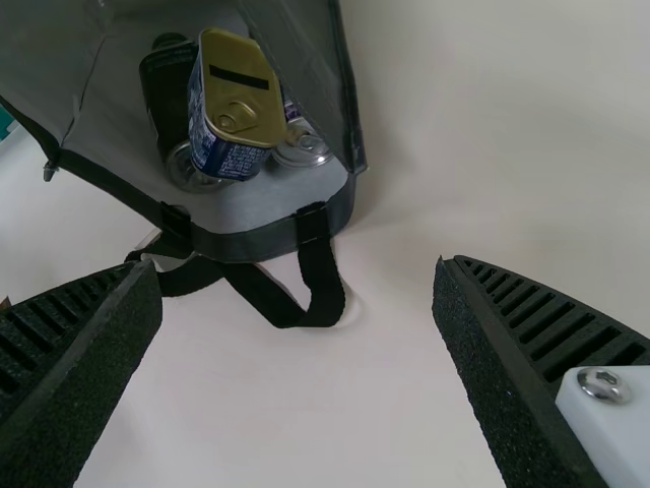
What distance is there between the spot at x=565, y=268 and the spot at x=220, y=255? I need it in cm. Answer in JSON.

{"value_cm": 23.1}

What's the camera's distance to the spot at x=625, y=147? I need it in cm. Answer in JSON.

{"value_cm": 25.2}

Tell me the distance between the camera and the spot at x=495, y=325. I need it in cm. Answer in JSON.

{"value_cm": 8.3}

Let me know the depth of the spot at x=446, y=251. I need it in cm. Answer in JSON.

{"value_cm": 26.1}

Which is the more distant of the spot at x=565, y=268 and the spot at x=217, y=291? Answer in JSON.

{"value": "spot at x=217, y=291"}

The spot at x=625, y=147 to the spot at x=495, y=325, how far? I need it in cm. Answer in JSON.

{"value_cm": 24.4}

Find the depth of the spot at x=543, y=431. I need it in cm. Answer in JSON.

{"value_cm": 5.9}

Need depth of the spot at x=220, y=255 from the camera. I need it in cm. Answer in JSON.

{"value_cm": 30.2}

